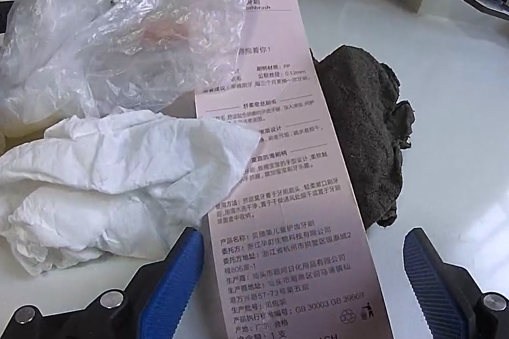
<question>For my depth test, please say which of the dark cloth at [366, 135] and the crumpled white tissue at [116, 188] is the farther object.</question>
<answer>the dark cloth</answer>
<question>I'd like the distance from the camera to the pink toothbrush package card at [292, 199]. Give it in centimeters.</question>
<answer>11.5 cm</answer>
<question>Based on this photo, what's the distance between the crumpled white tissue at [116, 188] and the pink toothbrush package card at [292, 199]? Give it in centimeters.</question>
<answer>6.3 cm</answer>
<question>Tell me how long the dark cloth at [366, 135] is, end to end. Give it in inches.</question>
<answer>2.7 in</answer>
